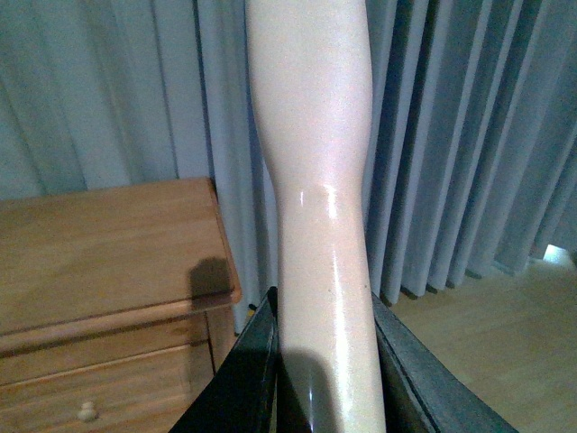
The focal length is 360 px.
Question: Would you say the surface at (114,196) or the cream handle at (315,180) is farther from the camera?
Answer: the surface at (114,196)

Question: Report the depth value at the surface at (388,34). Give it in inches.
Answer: 29 inches

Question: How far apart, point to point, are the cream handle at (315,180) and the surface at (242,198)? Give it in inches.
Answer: 29 inches

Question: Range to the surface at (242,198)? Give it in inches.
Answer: 33 inches

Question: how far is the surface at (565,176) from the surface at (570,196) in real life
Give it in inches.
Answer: 4 inches

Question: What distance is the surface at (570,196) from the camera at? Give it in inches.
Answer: 45 inches

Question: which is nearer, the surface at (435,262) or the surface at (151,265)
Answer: the surface at (151,265)

